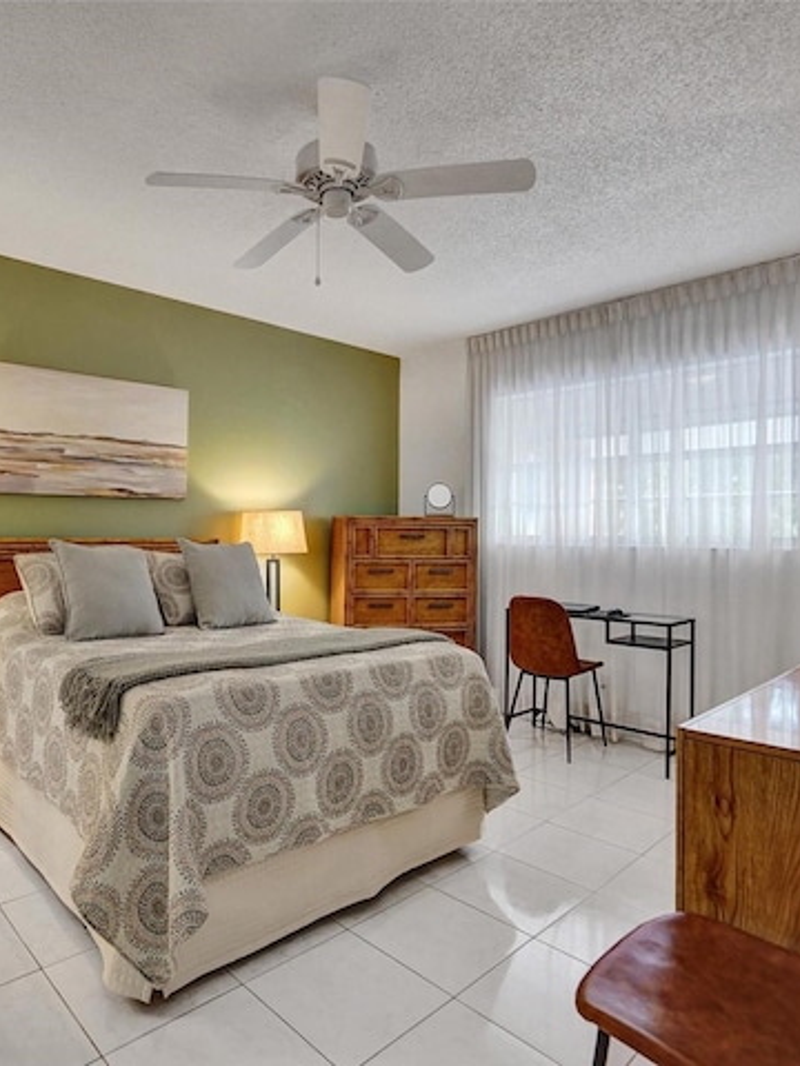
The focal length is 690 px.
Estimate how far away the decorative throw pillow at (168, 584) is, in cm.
344.3
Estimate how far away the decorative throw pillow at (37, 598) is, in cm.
307.2
